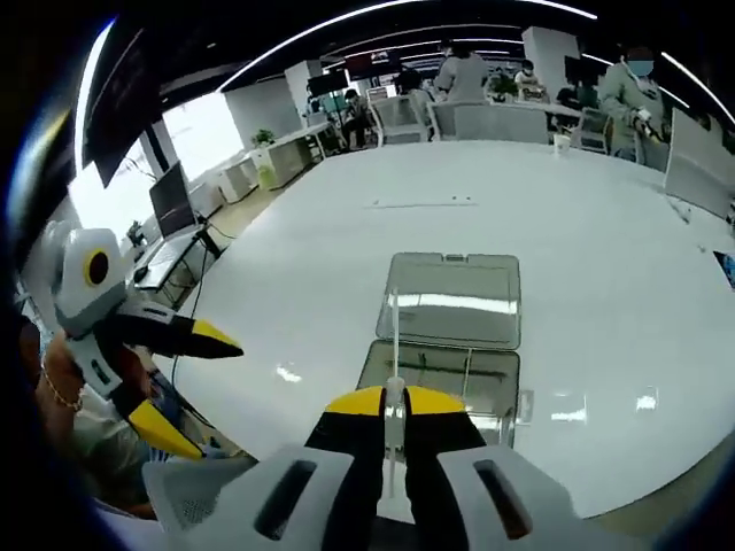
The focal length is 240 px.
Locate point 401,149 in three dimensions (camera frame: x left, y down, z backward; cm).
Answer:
(-7.1, -58.4, -97.0)

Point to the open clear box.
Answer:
(442, 365)

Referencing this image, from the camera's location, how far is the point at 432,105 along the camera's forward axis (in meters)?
1.322

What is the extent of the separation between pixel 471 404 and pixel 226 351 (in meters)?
0.251

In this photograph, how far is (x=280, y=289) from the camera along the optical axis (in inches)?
17.82

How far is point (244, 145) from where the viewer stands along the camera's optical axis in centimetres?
397.1

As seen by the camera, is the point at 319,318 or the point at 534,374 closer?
the point at 534,374

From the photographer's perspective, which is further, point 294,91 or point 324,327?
point 294,91

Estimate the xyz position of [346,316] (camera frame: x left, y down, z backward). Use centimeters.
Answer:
(6.1, 5.6, -36.8)

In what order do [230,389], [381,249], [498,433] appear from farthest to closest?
[381,249] → [230,389] → [498,433]

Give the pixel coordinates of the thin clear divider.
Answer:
(394, 343)

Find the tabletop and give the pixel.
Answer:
(597, 343)

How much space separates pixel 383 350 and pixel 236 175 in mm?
4811

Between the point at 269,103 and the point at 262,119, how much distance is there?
0.522 meters

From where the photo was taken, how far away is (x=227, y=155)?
3.719 m

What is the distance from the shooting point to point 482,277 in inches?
10.91

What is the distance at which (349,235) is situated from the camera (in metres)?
0.529

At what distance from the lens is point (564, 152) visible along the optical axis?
2.133 feet

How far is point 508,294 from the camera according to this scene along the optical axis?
0.843ft

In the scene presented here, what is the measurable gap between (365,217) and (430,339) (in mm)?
391
